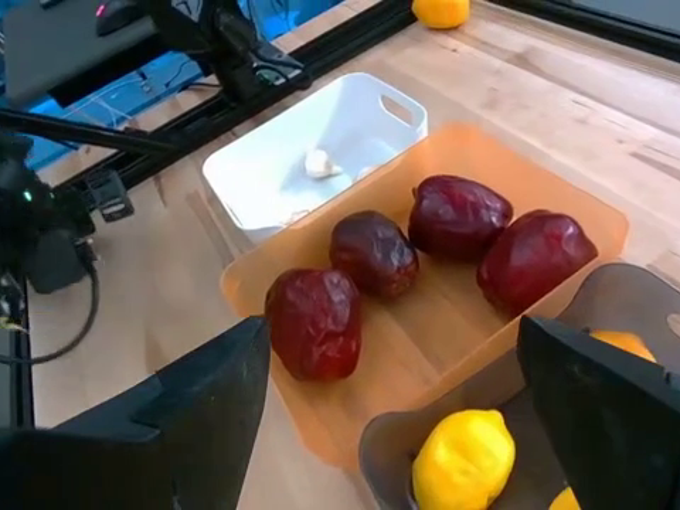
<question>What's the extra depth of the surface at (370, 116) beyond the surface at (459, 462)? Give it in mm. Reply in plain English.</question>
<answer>Depth-wise, the surface at (370, 116) exceeds the surface at (459, 462) by 242 mm.</answer>
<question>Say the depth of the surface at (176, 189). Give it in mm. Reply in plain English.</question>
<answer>From the lens, the surface at (176, 189) is about 595 mm away.</answer>
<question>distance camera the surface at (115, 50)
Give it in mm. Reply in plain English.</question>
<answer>The surface at (115, 50) sits 818 mm from the camera.</answer>
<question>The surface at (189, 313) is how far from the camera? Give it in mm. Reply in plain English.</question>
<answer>The surface at (189, 313) sits 453 mm from the camera.</answer>
